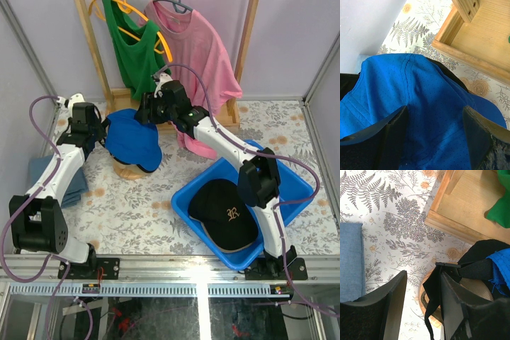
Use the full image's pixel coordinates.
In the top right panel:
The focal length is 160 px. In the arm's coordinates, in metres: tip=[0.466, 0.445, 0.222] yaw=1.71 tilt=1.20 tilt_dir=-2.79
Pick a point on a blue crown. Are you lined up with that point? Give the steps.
Blue crown: at (426, 96)
Going straight down, the gripper lands at: (435, 109)
Offset right in the image ≈ -0.004 m
Offset up in the image ≈ 0.012 m
Image right, in the arm's axes = (cos(yaw), sin(yaw)) = (cos(1.71), sin(1.71)) = (-0.139, 0.990)
Image up, in the arm's axes = (-sin(yaw), cos(yaw)) = (-0.990, -0.139)
Move = offset right × image right + offset up × image up = -0.004 × (-0.139, 0.990) + 0.012 × (-0.990, -0.139) = (-0.011, -0.006) m
Goal = tip + move = (0.466, 0.445) + (-0.011, -0.006) = (0.455, 0.439) m
Distance to move = √((-0.011)² + (-0.006)²) = 0.013 m
Lined up (within 0.02 m)? 0.013 < 0.02, so yes
